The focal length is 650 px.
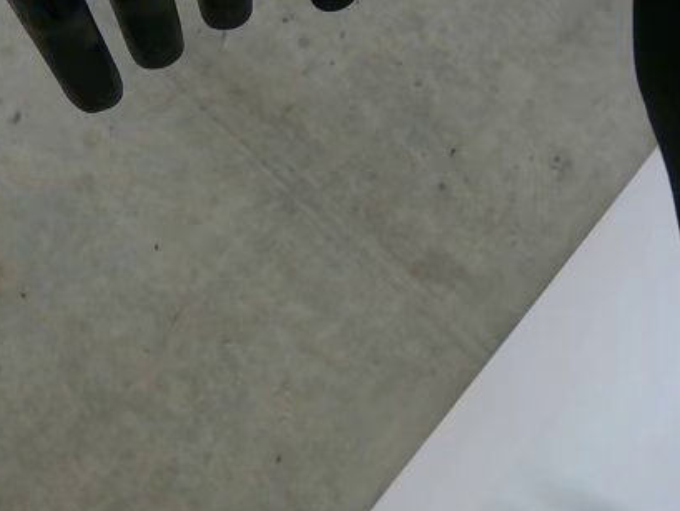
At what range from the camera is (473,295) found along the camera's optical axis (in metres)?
0.667

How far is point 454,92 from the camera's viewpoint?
0.679m

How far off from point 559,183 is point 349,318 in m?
0.270

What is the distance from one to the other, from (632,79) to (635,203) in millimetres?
167

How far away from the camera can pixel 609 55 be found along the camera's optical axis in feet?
2.357

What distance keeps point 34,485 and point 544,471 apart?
43.4 centimetres

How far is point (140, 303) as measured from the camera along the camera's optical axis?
0.603 meters

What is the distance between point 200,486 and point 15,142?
356mm

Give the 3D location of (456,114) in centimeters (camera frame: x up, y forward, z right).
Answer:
(14.7, 67.8, 12.1)

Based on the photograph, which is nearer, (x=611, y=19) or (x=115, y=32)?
(x=115, y=32)

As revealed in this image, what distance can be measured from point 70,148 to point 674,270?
0.523 metres

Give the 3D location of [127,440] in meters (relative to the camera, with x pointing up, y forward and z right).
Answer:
(-0.167, 0.592, -0.193)

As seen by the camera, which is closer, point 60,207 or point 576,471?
point 576,471

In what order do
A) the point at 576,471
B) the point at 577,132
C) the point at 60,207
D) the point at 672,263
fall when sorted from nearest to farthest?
the point at 576,471 → the point at 672,263 → the point at 60,207 → the point at 577,132

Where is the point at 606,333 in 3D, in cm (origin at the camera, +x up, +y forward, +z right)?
(-6.0, 49.8, 20.5)

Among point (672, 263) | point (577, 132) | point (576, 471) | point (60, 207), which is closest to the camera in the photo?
point (576, 471)

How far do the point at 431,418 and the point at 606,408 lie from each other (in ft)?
0.805

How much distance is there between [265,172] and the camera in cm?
63.5

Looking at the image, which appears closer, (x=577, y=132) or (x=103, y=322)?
(x=103, y=322)

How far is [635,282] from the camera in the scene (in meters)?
0.522

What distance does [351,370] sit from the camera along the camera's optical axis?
0.637m

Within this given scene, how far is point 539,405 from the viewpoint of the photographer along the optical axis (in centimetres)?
50.3

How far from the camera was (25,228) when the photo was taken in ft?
1.930
